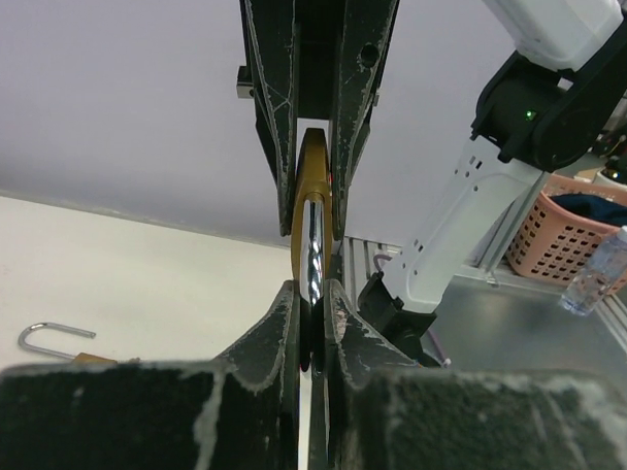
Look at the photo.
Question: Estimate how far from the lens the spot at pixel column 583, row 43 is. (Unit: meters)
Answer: 0.301

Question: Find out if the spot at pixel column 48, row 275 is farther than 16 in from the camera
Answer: yep

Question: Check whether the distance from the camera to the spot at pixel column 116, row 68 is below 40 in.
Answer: yep

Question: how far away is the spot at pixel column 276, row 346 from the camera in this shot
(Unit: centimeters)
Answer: 8.6

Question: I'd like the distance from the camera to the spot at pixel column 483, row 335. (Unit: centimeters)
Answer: 65.3

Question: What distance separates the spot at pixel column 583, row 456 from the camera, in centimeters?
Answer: 3.0

